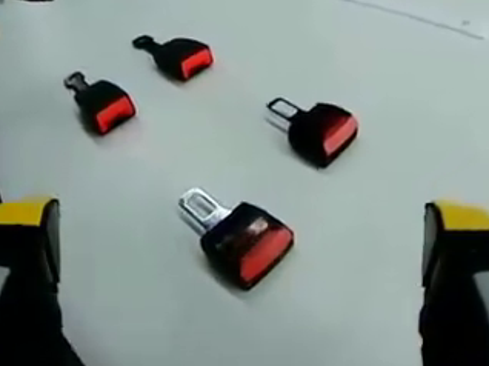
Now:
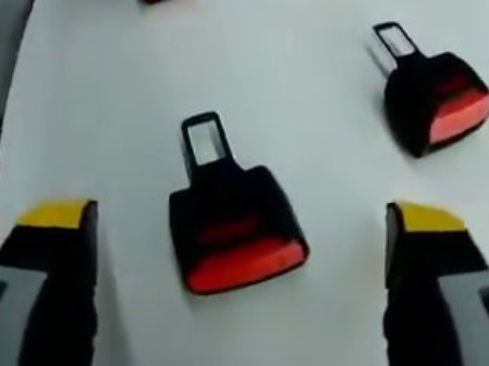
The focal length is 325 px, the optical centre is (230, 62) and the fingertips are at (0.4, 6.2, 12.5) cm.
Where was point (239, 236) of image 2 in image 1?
[254, 234]
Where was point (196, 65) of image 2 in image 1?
[161, 167]
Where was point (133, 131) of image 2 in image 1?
[140, 221]
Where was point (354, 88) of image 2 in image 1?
[268, 145]
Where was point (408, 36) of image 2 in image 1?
[290, 103]
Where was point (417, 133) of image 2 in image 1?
[318, 153]
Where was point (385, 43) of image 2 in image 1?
[277, 113]
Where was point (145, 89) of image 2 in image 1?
[134, 193]
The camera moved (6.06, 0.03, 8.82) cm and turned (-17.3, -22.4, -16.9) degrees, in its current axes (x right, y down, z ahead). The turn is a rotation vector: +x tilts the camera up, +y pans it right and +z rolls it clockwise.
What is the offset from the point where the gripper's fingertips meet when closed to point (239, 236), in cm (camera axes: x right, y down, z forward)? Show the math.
Match in image 1: (254, 234)
Lens distortion: too large to triangulate
Depth by eye ~ 10.8 cm
Right of the camera ~ 0.3 cm
Down from the camera ~ 6.4 cm
Offset = (right, down, depth) - fingertips = (0.3, 6.4, 10.8) - (0.4, 6.2, 12.5) = (-0.1, 0.2, -1.7) cm
Between the fingers? yes
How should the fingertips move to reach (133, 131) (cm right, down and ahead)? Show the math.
Match in image 1: (140, 221)
Lens distortion: too large to triangulate
Depth by eye ~ 17.9 cm
Right of the camera ~ -5.6 cm
Down from the camera ~ 4.0 cm
Offset = (right, down, depth) - fingertips = (-5.6, 4.0, 17.9) - (0.4, 6.2, 12.5) = (-6.0, -2.2, 5.4) cm
Between the fingers? no
